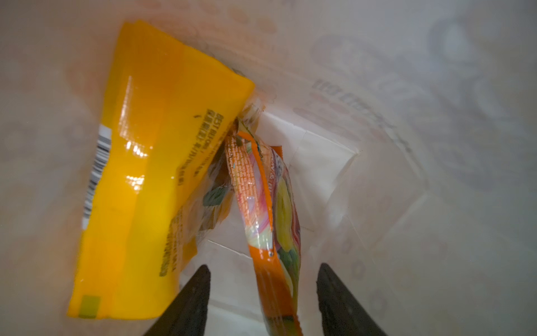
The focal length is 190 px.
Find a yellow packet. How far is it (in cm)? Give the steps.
Pixel: (151, 189)
Opposite edges: (89, 318), (191, 47)
Span in pixels = √((191 − 89)² + (318 − 47)²) = 290 px
True span ≈ 12.7 cm
Distance = focal length × true span ÷ span in pixels = 190 × 12.7 ÷ 290 = 8.3 cm
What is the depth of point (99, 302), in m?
0.088
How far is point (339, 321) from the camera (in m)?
0.069
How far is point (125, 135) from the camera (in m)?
0.084
